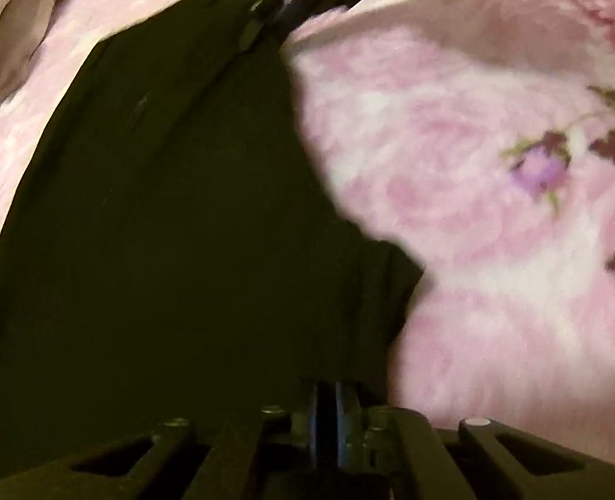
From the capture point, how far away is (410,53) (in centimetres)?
26.9

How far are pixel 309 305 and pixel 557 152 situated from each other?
0.149 meters

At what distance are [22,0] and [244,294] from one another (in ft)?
2.368

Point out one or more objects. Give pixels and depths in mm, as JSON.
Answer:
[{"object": "pink floral blanket", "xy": [514, 156], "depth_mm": 202}]

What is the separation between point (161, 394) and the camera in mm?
204

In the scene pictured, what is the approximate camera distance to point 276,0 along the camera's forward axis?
274mm

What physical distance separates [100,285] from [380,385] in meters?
0.179

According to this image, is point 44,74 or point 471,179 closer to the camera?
point 471,179

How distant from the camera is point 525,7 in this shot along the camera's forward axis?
266mm

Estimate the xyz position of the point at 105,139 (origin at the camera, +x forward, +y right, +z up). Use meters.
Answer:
(0.308, -0.157, 0.089)

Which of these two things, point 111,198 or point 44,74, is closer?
point 111,198

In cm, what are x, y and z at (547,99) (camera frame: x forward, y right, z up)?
(21.5, 13.6, 9.1)

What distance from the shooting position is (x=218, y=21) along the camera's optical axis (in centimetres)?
33.2

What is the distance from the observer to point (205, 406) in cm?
19.3

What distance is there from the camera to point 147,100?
0.310 meters

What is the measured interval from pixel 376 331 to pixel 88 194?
0.227 m

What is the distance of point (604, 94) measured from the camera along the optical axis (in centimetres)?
20.5

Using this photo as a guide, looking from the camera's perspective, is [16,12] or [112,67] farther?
[16,12]
